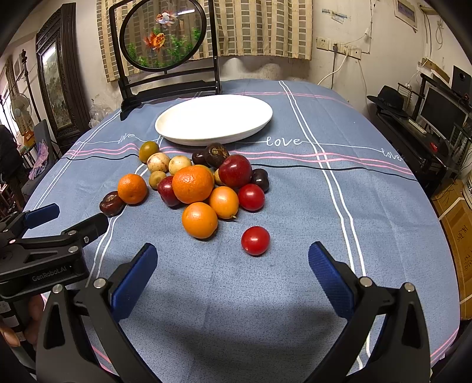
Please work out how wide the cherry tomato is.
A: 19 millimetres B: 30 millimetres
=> B: 30 millimetres
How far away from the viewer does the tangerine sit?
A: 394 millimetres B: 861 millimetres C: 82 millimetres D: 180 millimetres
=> D: 180 millimetres
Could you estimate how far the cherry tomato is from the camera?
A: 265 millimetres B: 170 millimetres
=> B: 170 millimetres
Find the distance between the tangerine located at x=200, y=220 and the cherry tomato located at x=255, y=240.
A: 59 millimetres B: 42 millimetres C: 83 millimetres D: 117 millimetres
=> A: 59 millimetres
